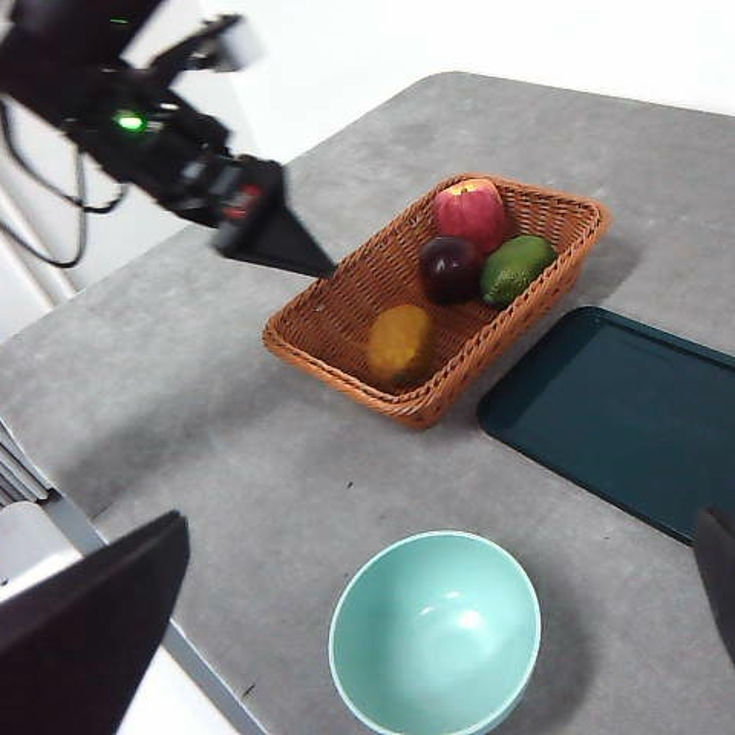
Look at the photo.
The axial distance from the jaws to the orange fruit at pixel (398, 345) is 16.4 inches.
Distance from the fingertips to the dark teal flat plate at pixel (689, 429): 16.7 inches.
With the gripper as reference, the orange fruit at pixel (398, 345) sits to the left.
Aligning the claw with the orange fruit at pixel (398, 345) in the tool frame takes 1.3 inches left and 4.4 inches down.
